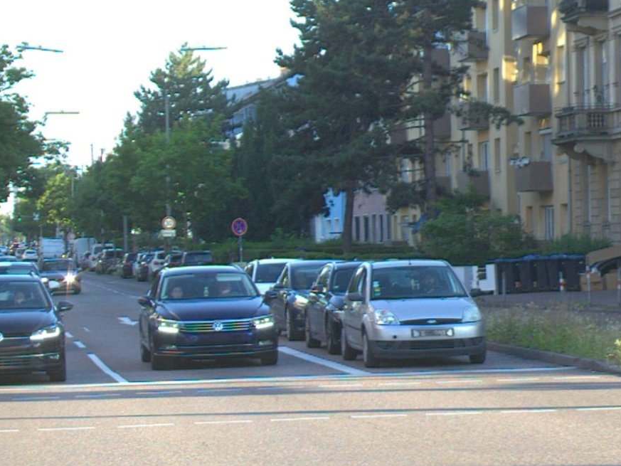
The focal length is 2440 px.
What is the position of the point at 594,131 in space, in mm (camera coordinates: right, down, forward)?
(9164, -3255, 78441)

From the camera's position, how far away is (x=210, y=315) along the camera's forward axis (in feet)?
112

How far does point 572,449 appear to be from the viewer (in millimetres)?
15413

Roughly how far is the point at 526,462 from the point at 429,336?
61.1 feet

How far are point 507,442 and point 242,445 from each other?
183 cm

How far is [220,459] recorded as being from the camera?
15272 mm

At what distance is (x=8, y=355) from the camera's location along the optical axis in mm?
32003

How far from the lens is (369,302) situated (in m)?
33.1

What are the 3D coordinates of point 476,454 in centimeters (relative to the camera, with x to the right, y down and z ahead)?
(102, 135, 1499)

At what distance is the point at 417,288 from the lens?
33.0 m

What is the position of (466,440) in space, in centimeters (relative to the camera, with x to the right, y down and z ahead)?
(105, 138, 1642)

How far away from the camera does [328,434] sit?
1707 cm

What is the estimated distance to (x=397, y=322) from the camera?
32.9 meters

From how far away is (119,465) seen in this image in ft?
49.1
